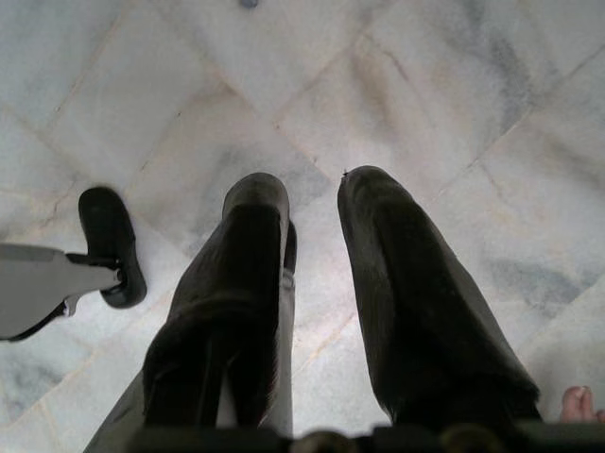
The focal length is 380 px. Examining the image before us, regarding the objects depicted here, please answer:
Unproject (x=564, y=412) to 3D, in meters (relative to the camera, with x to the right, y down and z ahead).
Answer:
(0.368, 0.263, 0.528)

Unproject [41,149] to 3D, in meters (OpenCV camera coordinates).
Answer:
(-0.404, -0.115, 0.602)

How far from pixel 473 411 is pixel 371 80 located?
616 mm

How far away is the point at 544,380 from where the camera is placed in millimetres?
714

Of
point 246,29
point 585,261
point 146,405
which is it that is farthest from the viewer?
point 585,261

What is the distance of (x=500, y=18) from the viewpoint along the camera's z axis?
62.0 cm

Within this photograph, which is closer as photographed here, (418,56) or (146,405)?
(146,405)

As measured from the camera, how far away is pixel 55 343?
2.148ft

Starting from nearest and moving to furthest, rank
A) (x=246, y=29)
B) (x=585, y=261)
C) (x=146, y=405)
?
(x=146, y=405) → (x=246, y=29) → (x=585, y=261)

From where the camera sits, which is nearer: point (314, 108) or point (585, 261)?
point (314, 108)

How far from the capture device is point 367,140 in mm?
629

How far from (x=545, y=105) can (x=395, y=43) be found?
0.28 metres

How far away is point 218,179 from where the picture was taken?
0.62 meters

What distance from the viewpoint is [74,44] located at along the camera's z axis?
0.59 m

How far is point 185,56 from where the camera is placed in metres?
0.60

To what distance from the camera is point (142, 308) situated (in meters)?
0.65

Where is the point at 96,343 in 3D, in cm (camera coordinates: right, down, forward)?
(-34.6, 20.8, 65.8)

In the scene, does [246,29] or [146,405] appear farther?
[246,29]

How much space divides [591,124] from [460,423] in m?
0.78

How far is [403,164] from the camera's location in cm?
63.8

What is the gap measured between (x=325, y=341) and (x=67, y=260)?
41.8cm

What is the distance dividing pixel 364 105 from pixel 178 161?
1.032 ft

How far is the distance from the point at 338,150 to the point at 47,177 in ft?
1.53
